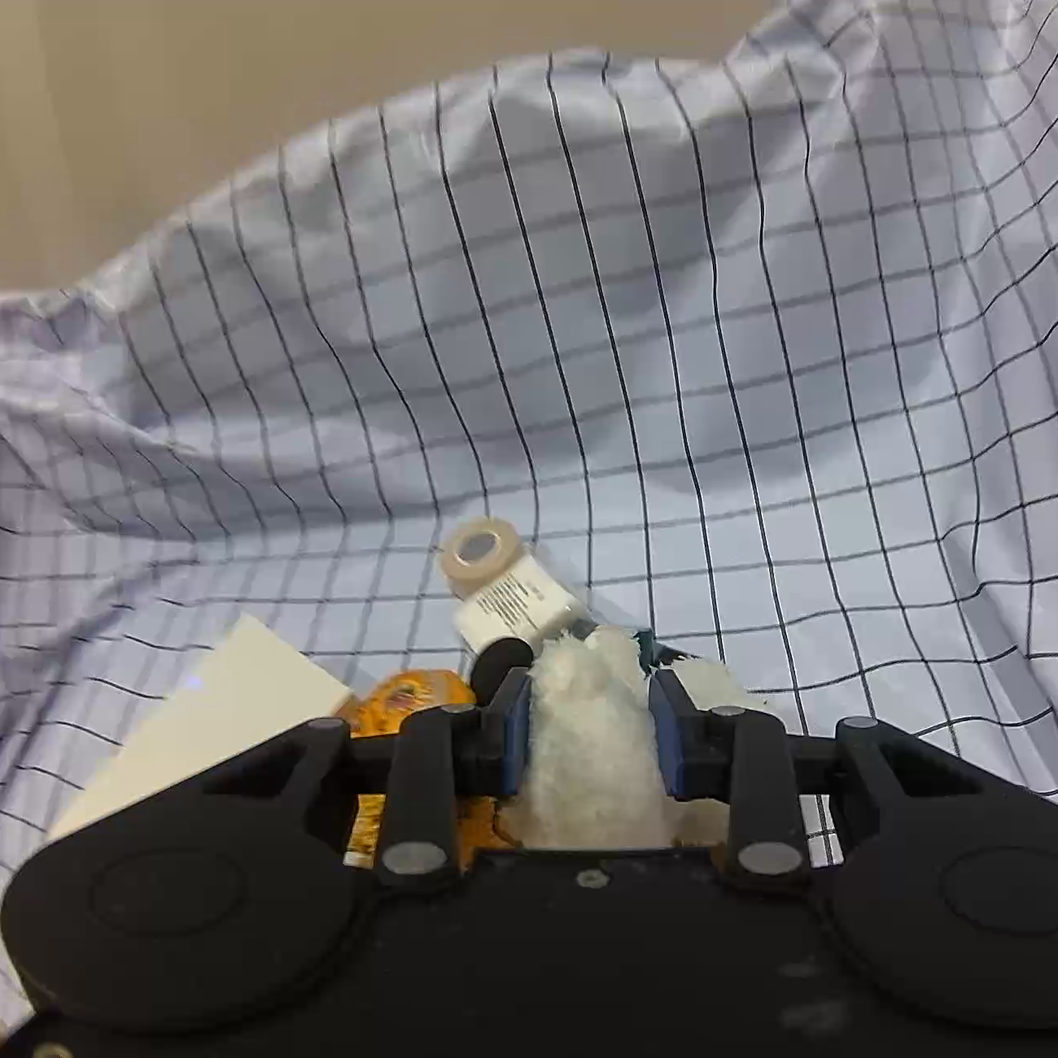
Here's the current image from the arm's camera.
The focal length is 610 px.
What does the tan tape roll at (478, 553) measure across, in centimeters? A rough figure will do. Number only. 5
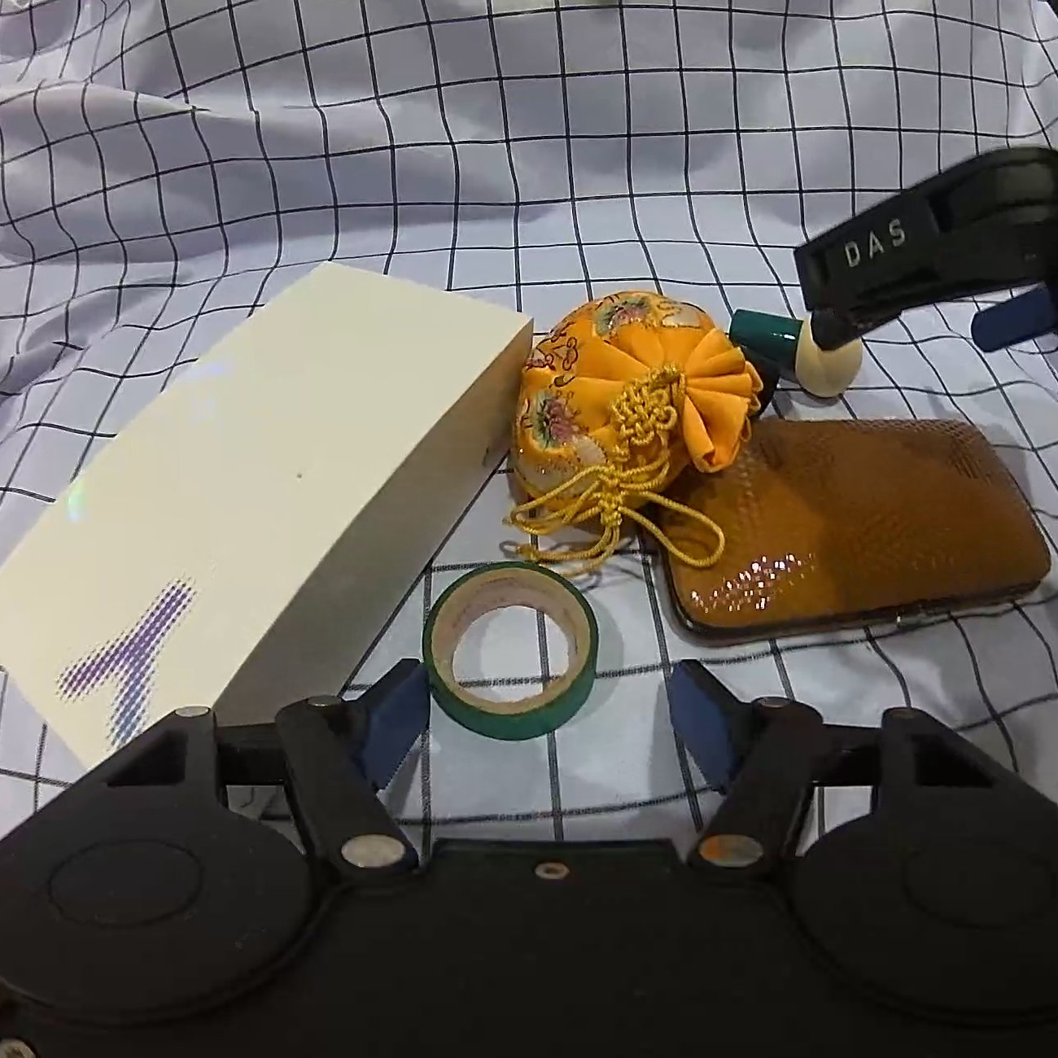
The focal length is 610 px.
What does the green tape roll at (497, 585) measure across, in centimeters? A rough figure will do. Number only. 5
